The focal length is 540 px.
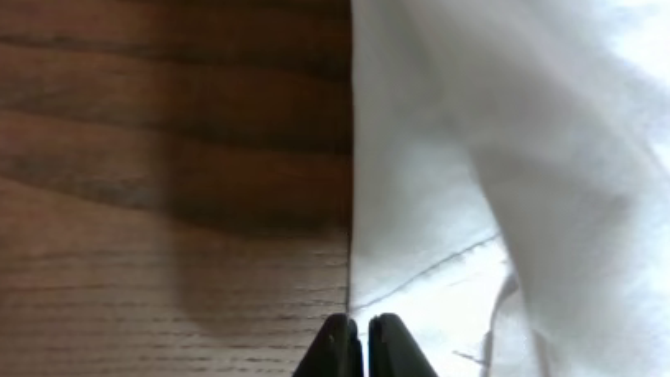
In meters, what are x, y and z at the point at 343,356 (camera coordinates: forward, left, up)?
(0.078, -0.001, -0.024)

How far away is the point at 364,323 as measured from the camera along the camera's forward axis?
12.3 centimetres

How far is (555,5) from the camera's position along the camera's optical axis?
0.107m

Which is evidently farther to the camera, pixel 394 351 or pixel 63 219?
pixel 63 219

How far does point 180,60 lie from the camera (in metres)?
0.111

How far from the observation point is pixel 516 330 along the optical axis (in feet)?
0.403

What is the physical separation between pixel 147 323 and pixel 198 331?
0.44 inches

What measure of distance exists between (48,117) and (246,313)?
0.193 ft

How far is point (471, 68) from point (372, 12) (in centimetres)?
2.4

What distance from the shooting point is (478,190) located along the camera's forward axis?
0.116m

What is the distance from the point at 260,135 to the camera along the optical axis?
0.114m

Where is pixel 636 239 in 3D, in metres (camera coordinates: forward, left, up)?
(0.117, -0.068, -0.011)

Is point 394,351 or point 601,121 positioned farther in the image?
point 601,121

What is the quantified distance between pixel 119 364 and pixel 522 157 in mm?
101

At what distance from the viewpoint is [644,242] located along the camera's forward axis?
117 mm

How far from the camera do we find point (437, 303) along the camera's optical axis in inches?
4.80

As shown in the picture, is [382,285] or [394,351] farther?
[382,285]

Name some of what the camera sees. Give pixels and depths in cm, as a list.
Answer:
- T-shirt (608,137): 11.3 cm
